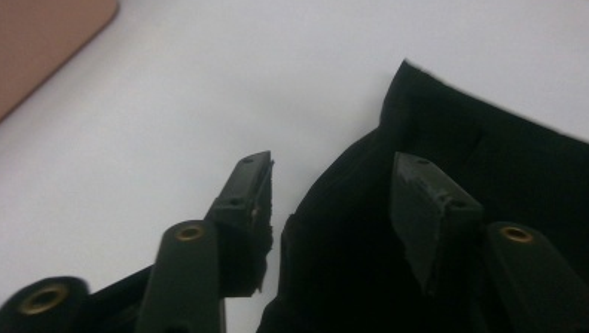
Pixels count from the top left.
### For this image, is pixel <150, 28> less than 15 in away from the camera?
yes

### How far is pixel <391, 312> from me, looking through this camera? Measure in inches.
4 in

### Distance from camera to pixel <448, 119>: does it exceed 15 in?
no

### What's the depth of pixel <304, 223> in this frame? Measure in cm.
14 cm

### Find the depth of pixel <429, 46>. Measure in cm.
20 cm

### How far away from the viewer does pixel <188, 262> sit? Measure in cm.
6 cm

